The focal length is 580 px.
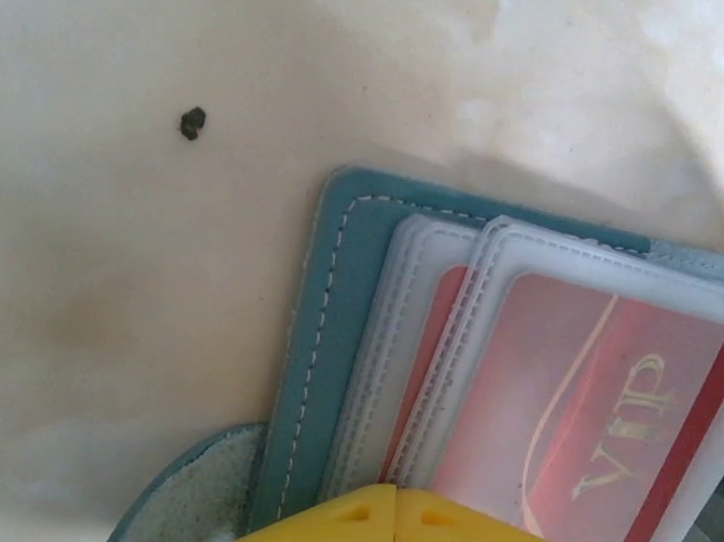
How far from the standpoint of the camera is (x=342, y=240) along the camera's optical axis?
0.079 meters

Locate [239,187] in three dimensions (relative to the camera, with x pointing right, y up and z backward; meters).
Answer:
(-0.016, 0.011, -0.078)

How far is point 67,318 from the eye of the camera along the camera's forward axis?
76mm

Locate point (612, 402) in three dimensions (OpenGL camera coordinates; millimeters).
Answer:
(44, -23, -97)

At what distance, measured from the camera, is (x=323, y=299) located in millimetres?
81

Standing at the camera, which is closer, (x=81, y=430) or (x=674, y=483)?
(x=81, y=430)

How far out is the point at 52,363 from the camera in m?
0.077

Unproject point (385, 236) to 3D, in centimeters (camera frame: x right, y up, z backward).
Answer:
(0.3, 0.5, -8.0)

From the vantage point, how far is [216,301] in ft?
0.268

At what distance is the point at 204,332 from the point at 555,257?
51 mm

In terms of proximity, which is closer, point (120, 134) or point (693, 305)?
point (120, 134)

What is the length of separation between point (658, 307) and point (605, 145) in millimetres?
28

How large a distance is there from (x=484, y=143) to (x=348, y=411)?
4.5cm

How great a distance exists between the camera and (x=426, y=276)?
80 mm

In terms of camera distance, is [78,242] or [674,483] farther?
[674,483]

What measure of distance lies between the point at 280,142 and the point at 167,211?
1.7 cm

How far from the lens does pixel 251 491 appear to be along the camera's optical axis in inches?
3.49

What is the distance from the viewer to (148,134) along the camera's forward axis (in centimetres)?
7.3

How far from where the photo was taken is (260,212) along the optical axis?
8.0 centimetres

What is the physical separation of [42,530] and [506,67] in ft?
0.313

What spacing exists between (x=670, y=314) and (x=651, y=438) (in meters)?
0.025
